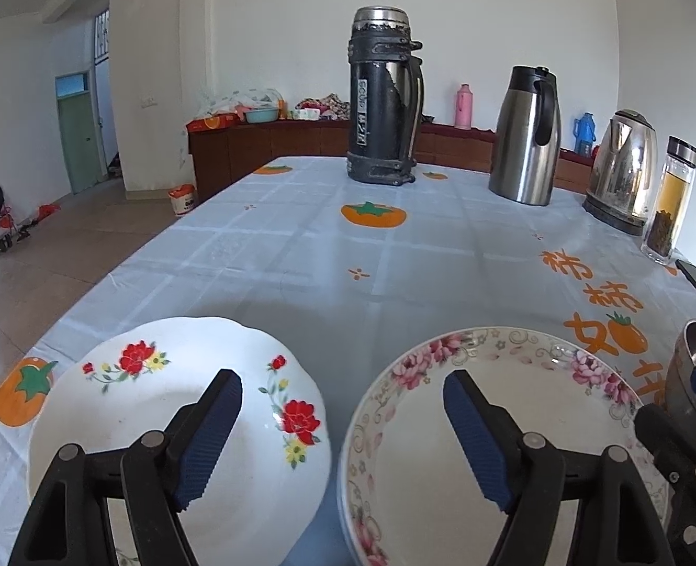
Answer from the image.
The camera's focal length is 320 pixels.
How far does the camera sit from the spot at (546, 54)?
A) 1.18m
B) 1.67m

B

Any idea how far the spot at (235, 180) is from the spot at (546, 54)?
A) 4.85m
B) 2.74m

B

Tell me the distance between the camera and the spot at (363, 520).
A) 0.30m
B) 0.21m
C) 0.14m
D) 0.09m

D

